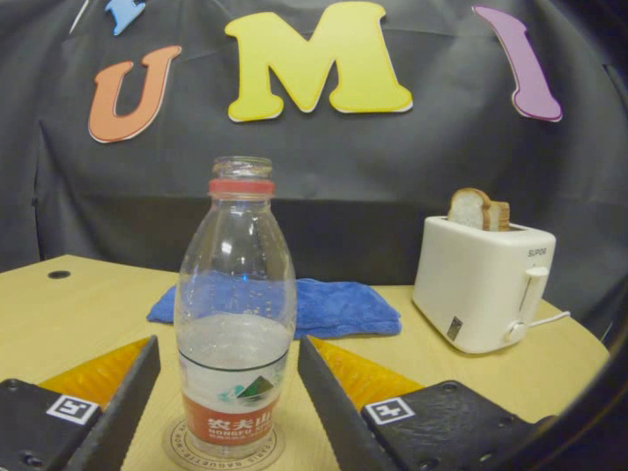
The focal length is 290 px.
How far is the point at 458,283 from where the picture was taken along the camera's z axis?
340 millimetres

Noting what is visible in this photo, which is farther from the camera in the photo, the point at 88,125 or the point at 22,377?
the point at 88,125

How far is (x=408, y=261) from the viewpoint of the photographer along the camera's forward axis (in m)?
0.55

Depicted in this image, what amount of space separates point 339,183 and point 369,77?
0.796 feet

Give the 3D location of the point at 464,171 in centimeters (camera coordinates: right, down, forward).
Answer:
(29.7, -13.3, 49.0)

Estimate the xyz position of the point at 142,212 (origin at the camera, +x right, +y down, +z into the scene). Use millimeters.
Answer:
(-387, -64, 577)

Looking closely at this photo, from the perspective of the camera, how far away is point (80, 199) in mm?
571

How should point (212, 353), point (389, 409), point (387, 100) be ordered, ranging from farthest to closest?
point (387, 100) > point (212, 353) > point (389, 409)

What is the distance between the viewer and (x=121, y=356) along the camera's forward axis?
95mm

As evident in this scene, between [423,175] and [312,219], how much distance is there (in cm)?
23.1

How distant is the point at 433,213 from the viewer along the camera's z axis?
522 mm

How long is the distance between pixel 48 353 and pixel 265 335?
0.28 metres

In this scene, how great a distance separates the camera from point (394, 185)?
1.683ft

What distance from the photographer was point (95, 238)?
0.60m

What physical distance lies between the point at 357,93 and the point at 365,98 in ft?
0.06

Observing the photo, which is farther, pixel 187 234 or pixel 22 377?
pixel 187 234

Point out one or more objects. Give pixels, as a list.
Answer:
- coaster (225, 467)

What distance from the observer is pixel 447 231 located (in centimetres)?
38.2
